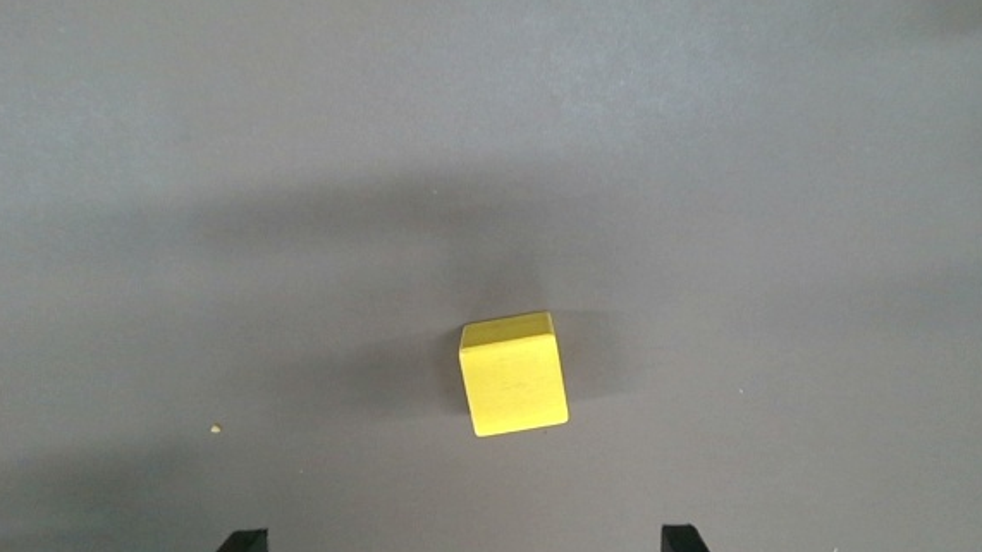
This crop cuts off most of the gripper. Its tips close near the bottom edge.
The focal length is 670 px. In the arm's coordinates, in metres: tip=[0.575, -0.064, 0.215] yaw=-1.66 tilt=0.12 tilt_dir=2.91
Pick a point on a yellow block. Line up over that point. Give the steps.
Yellow block: pixel (511, 370)
Going straight down, the gripper lands at: (492, 311)
Offset right in the picture ≈ 0.011 m
Offset up in the picture ≈ -0.019 m
Picture right, in the arm's axes = (cos(yaw), sin(yaw)) = (cos(-1.66), sin(-1.66)) = (-0.089, -0.996)
Picture up, in the arm's axes = (-sin(yaw), cos(yaw)) = (0.996, -0.089)
Move = offset right * picture right + offset up * picture up = 0.011 * (-0.089, -0.996) + (-0.019) * (0.996, -0.089) = (-0.020, -0.009) m
New position = tip + move = (0.575, -0.064) + (-0.020, -0.009) = (0.555, -0.073) m
Length of the move = sqrt((-0.020)^2 + (-0.009)^2) = 0.022 m
Lined up already (within 0.02 m)? 0.022 >= 0.02, so no
